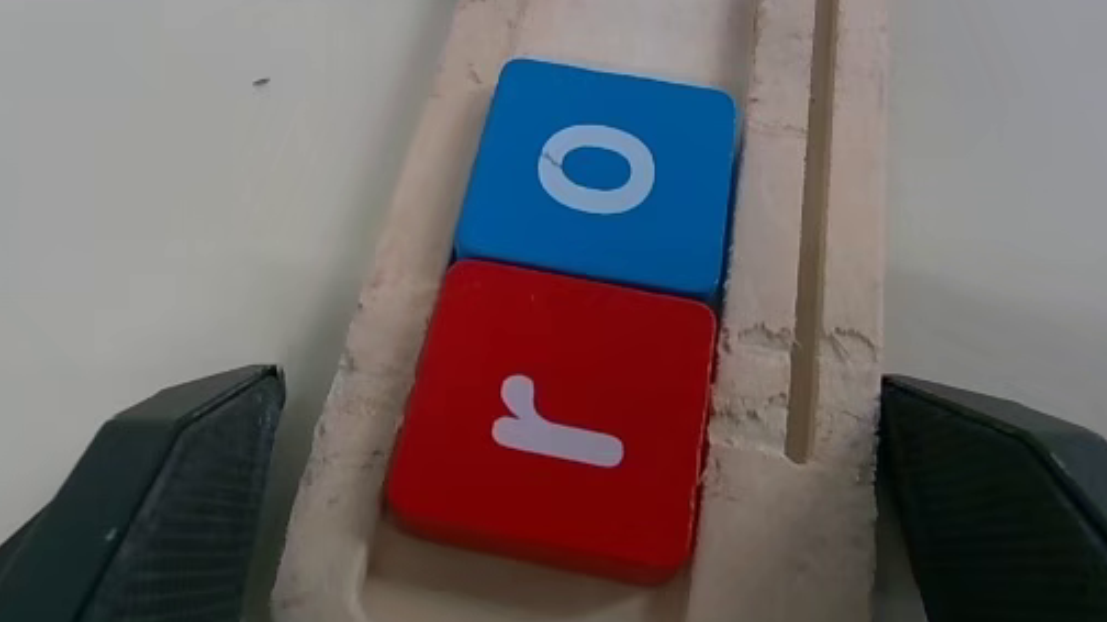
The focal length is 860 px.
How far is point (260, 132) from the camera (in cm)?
13.0
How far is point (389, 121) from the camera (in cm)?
13.5
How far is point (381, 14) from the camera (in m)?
0.145
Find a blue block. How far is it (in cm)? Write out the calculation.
Location: (600, 170)
Edges: (477, 154), (730, 197)
Apparent size = sqrt((730 - 477)^2 + (197 - 154)^2) = 257 px
True size: about 3.1 cm
Depth = focal length * true size / apparent size = 860 * 3.1 / 257 = 10.4 cm
